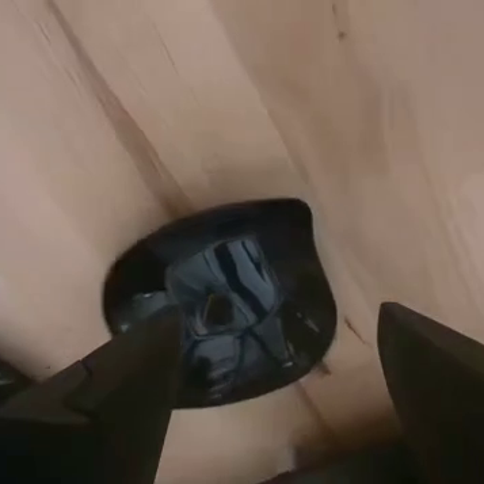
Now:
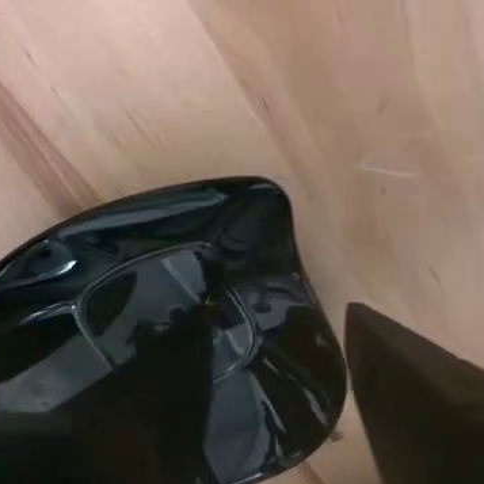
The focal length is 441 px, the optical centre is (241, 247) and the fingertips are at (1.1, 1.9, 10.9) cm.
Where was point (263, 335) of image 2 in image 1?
[286, 293]
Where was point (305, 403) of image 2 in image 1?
[309, 330]
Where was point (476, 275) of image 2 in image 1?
[420, 267]
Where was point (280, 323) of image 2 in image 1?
[298, 286]
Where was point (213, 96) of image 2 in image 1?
[265, 147]
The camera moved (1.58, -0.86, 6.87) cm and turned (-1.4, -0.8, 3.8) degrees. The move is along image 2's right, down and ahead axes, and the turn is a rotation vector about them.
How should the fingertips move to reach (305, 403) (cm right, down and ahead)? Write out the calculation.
Same point in image 1: (309, 330)
Lens distortion: small
With the camera's turn undone = (309, 330) rotated by (1.4, 0.8, -3.8) degrees = (320, 314)
Disparity in y = 314 − 403 = -89 px
Pixels from centre = 314 − 247 = 67 px
Depth = (focal length × move down − pixels from centre × move ahead) ÷ disparity = (441 × (-0.86) − 67 × 6.87) ÷ (-89) = (-379.26 − 460.29) ÷ (-89) = -839.55 ÷ (-89) = 9.4 cm
Right of the camera = (x − centre x) × depth ÷ focal length = (305 − 241) × 9.4 ÷ 441 = 1.4 cm
Down from the camera = (y − centre y) × depth ÷ focal length = (403 − 247) × 9.4 ÷ 441 = 3.3 cm
From the fingertips = (right, down, depth) − fingertips = (1.4, 3.3, 9.4) − (1.1, 1.9, 10.9) = (0.3, 1.4, -1.5) cm
If I closed now, would that point be between the fingertips? yes
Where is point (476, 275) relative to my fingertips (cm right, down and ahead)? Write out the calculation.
Same point in image 1: (420, 267)
Lens distortion: small
With the camera's turn undone = (420, 267) rotated by (1.4, 0.8, -3.8) degrees = (428, 244)
Disparity in x = 428 − 476 = -48 px
Pixels from centre = 428 − 241 = 187 px
Depth = (focal length × move right − pixels from centre × move ahead) ÷ disparity = (441 × 1.58 − 187 × 6.87) ÷ (-48) = (696.78 − 1284.69) ÷ (-48) = -587.91 ÷ (-48) = 12.2 cm
Right of the camera = (x − centre x) × depth ÷ focal length = (476 − 241) × 12.2 ÷ 441 = 6.5 cm
Down from the camera = (y − centre y) × depth ÷ focal length = (275 − 247) × 12.2 ÷ 441 = 0.8 cm
From the fingertips = (right, down, depth) − fingertips = (6.5, 0.8, 12.2) − (1.1, 1.9, 10.9) = (5.4, -1.1, 1.3) cm
If I closed now, would that point be between the fingertips? no
